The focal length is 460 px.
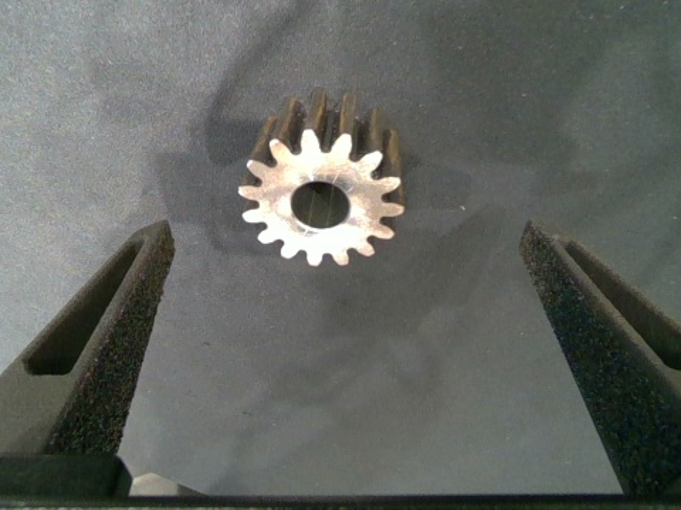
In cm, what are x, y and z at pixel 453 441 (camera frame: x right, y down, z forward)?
(5.8, 9.7, 24.4)

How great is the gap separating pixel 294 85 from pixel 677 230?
126 mm

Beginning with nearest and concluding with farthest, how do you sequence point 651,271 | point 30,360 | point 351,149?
point 30,360
point 351,149
point 651,271

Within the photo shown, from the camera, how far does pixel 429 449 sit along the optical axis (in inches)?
9.92

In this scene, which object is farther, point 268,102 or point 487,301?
point 487,301

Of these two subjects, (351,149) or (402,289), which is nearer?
(351,149)

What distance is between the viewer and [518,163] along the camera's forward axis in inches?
5.46

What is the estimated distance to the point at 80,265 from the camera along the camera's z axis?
0.18 m

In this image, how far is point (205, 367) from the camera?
0.22m

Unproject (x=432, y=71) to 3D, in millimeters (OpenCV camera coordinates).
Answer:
(24, -48, 122)

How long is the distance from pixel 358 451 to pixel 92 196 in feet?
0.64

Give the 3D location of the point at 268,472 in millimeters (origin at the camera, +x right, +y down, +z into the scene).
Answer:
(-45, 137, 287)

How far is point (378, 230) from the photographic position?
123mm

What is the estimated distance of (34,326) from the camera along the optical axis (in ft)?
0.67

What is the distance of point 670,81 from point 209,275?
0.503 ft

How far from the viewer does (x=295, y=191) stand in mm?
120

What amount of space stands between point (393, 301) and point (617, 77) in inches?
3.88

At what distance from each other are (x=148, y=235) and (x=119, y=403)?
0.04m

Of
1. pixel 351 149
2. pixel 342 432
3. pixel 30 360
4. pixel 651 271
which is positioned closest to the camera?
pixel 30 360

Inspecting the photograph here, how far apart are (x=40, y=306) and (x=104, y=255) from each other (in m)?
0.05

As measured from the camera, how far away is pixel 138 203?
15.5 cm

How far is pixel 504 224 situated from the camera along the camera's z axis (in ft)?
0.50

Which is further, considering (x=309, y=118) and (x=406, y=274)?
(x=406, y=274)
